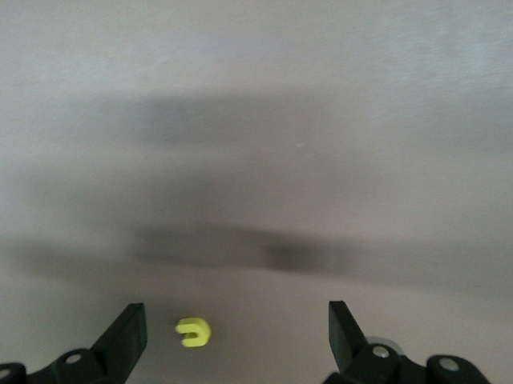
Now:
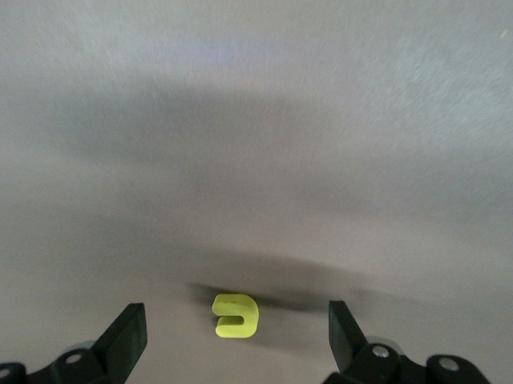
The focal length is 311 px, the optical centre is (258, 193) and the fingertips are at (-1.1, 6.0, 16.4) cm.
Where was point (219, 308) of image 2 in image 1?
[182, 328]
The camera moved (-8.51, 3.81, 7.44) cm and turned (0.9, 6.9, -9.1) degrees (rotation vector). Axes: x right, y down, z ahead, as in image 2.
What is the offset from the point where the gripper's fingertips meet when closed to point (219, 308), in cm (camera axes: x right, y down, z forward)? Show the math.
Same point in image 1: (182, 328)
Lens distortion: small
With the camera's turn undone = (182, 328) rotated by (-0.9, -6.9, 9.1) degrees = (118, 322)
Shift in x = 118 − 219 = -101 px
Pixels from centre = 118 − 258 = -140 px
Depth = (focal length × move right − pixels from centre × move ahead) ÷ shift = (311 × (-8.51) − (-140) × 7.44) ÷ (-101) = (-2646.61 − (-1041.6)) ÷ (-101) = -1605.01 ÷ (-101) = 15.9 cm
Right of the camera = (x − centre x) × depth ÷ focal length = (219 − 258) × 15.9 ÷ 311 = -2.0 cm
Down from the camera = (y − centre y) × depth ÷ focal length = (308 − 193) × 15.9 ÷ 311 = 5.9 cm
From the fingertips = (right, down, depth) − fingertips = (-2.0, 5.9, 15.9) − (-1.1, 6.0, 16.4) = (-0.9, -0.1, -0.5) cm
Would the fingertips close on that exact spot? yes
